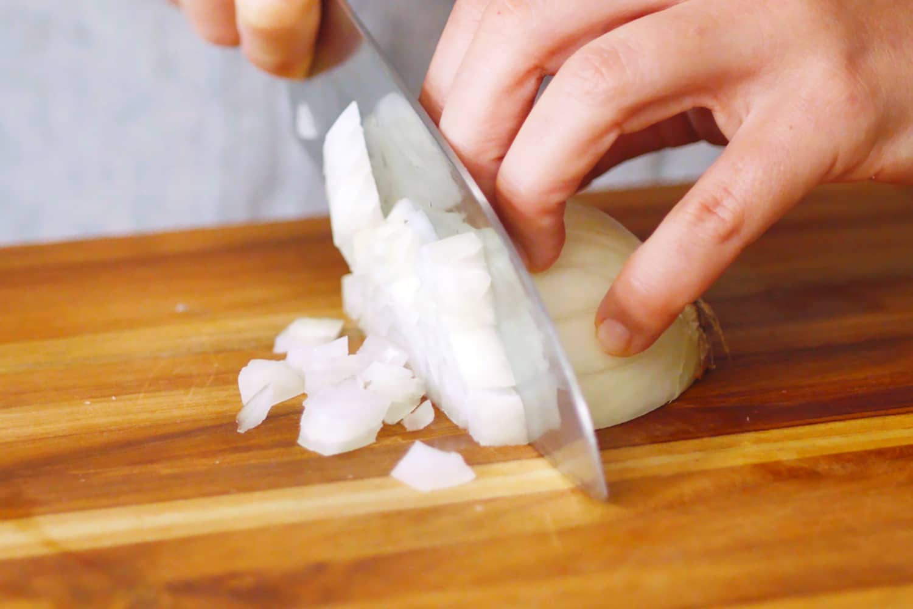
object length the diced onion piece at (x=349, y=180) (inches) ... 1.6
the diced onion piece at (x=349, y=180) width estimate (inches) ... 0.5
